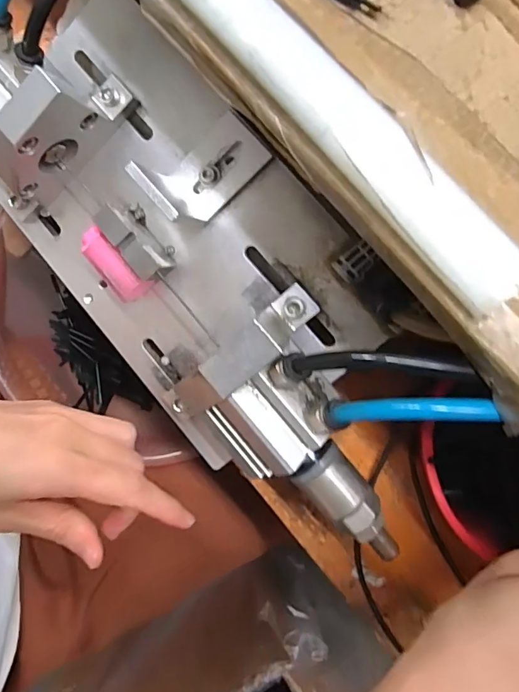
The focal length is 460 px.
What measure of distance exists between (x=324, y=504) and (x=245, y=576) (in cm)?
55.3

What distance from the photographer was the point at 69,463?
0.710 feet

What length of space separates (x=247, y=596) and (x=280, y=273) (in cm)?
59.3

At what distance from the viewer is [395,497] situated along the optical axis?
330 mm

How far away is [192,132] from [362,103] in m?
0.127

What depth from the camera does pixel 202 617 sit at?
2.378 ft

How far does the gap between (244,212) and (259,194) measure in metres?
0.014

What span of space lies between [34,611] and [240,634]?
351mm

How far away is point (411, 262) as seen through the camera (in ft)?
0.603

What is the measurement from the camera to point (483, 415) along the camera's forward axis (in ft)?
0.655

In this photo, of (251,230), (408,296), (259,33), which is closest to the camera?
(259,33)

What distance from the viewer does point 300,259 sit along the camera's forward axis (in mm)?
272

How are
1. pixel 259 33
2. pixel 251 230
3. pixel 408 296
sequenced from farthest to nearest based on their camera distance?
pixel 251 230 > pixel 408 296 > pixel 259 33

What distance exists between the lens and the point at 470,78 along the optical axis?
0.185m

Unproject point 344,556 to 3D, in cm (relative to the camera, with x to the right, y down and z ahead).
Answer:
(5.0, 12.8, 32.6)

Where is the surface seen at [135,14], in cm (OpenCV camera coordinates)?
(-7.6, -20.4, 25.0)

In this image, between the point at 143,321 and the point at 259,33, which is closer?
the point at 259,33

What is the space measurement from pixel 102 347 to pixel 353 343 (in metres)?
0.361

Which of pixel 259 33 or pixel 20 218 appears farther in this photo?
pixel 20 218

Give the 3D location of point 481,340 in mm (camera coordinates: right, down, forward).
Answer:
(81, -5, 185)

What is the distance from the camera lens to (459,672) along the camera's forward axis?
0.741 ft

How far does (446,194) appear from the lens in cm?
17.3
